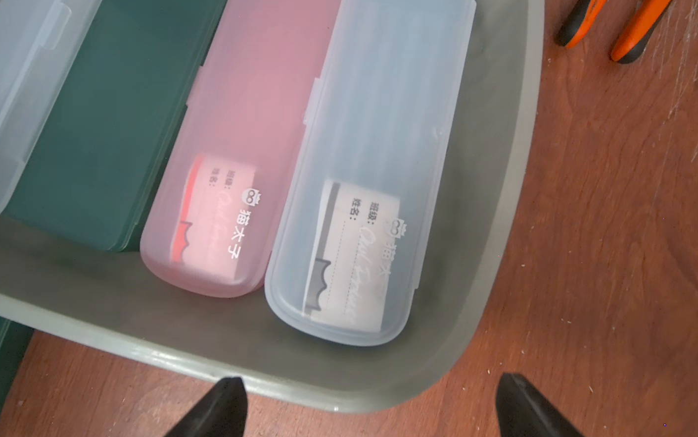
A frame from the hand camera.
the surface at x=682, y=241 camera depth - 20.1 cm
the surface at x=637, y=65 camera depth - 21.7 cm
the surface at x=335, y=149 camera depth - 17.9 cm
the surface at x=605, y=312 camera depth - 19.9 cm
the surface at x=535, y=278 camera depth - 20.3 cm
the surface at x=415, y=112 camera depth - 17.9 cm
